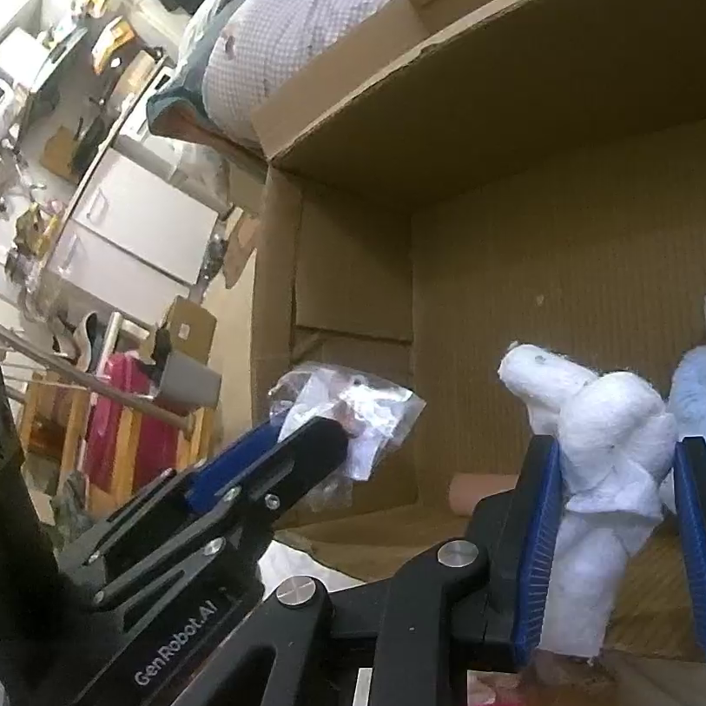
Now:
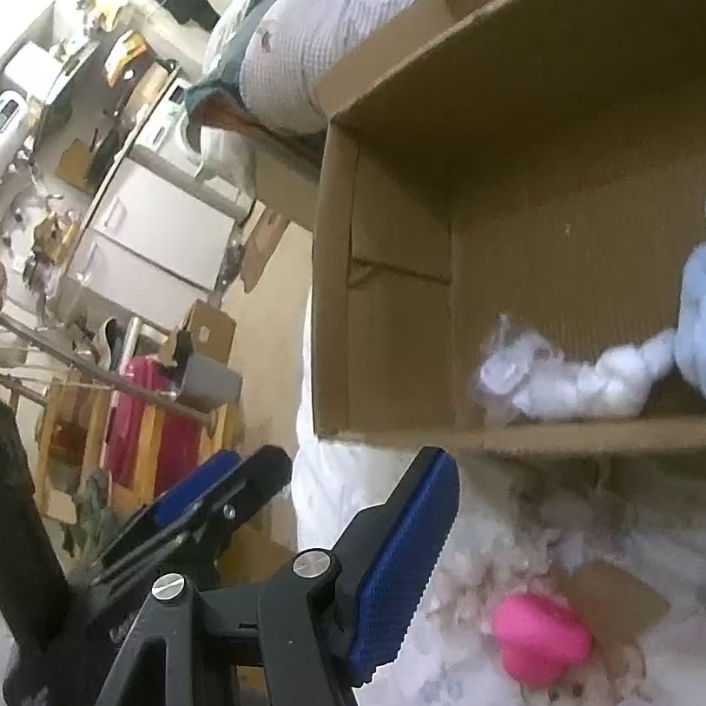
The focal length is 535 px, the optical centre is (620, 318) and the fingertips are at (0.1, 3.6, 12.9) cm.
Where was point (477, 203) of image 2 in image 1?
[441, 255]
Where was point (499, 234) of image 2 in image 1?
[465, 295]
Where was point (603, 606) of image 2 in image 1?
out of view
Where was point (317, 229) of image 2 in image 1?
[256, 289]
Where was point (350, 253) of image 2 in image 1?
[293, 318]
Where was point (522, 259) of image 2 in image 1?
[489, 328]
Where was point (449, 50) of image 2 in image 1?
[411, 76]
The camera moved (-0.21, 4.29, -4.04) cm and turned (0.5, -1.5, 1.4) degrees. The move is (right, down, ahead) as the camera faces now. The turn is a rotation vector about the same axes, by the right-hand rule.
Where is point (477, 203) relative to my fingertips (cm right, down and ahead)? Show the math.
Same point in image 1: (441, 255)
Lens distortion: small
Corrected for the turn = (441, 255) rotated by (-0.5, 1.5, -1.4) degrees = (455, 264)
Shift in y = 264 − 203 = 61 px
Pixels from centre = 264 − 318 = -54 px
Depth = (focal length × move down − pixels from centre × move ahead) / shift = (535 × 4.29 − (-54) × (-4.04)) / 61 = (2295.15 − 218.16) / 61 = 2076.99 / 61 = 34.0 cm
Right of the camera ≈ -9.6 cm
Down from the camera ≈ -7.7 cm
Offset = (right, down, depth) − fingertips = (-9.6, -7.7, 34.0) − (0.1, 3.6, 12.9) = (-9.7, -11.3, 21.1) cm
Between the fingers? no
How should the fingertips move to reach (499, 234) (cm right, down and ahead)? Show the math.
Same point in image 1: (465, 295)
Lens distortion: small
Corrected for the turn = (465, 295) rotated by (-0.5, 1.5, -1.4) degrees = (480, 303)
Shift in y = 303 − 234 = 69 px
Pixels from centre = 303 − 318 = -15 px
Depth = (focal length × move down − pixels from centre × move ahead) / shift = (535 × 4.29 − (-15) × (-4.04)) / 69 = (2295.15 − 60.6) / 69 = 2234.55 / 69 = 32.4 cm
Right of the camera ≈ -7.6 cm
Down from the camera ≈ -5.2 cm
Offset = (right, down, depth) − fingertips = (-7.6, -5.2, 32.4) − (0.1, 3.6, 12.9) = (-7.7, -8.8, 19.5) cm
Between the fingers? no
